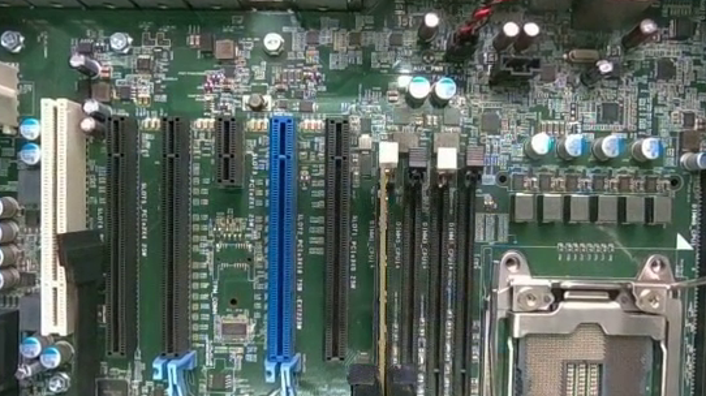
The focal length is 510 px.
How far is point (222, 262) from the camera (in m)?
0.200
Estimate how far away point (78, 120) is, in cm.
19.0
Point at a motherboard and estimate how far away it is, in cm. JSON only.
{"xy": [322, 197], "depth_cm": 19.9}
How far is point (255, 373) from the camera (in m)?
0.201
